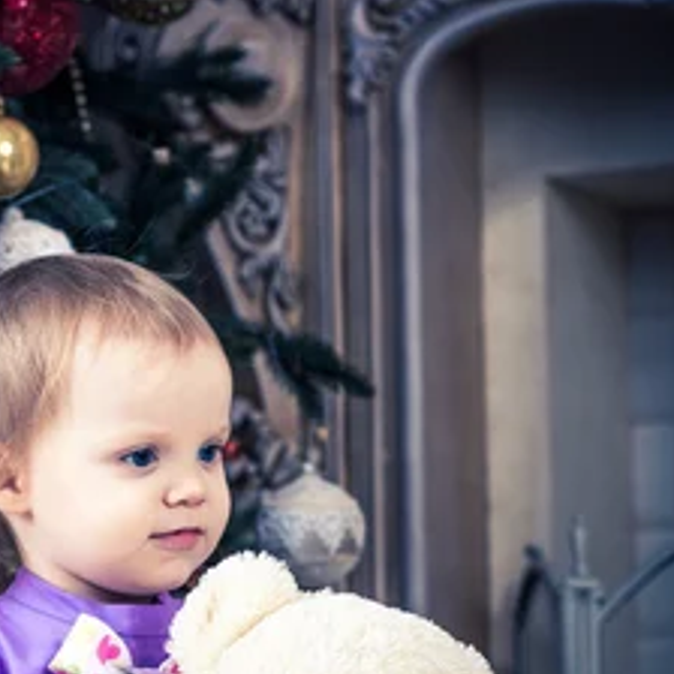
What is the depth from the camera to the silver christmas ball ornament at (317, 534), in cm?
243.2
